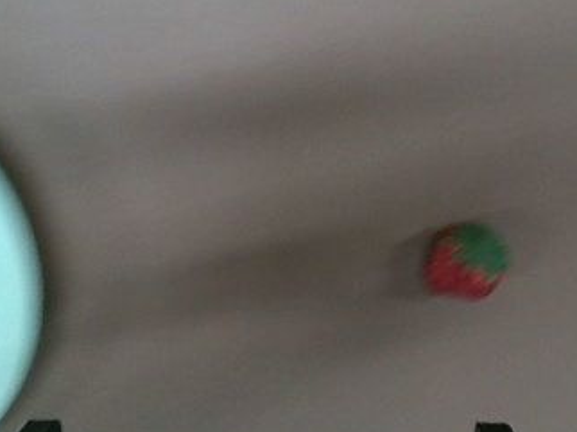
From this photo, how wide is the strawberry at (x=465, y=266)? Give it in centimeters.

3.4 cm

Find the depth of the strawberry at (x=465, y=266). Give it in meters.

0.293 m

